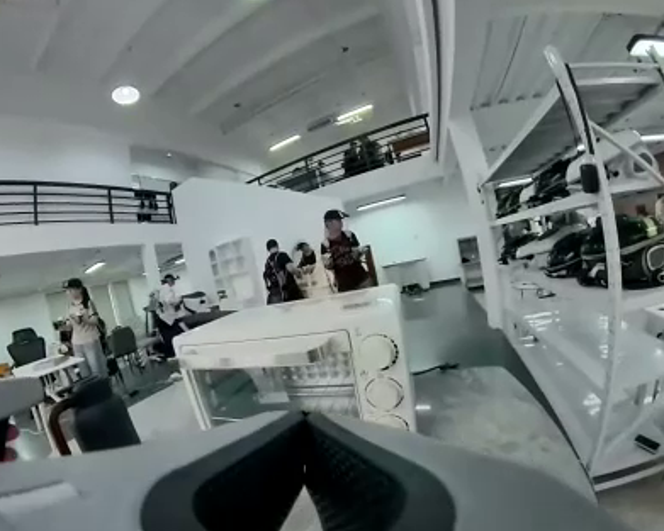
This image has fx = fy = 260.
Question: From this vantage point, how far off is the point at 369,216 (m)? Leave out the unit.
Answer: 5.65

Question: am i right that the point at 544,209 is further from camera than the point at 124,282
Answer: No.

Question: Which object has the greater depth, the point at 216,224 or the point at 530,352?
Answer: point at 216,224

